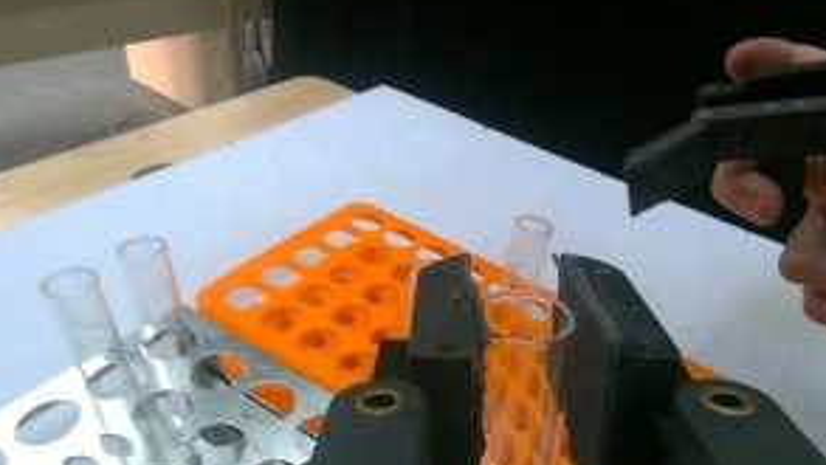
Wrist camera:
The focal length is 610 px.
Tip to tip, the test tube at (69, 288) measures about 4.5 cm.
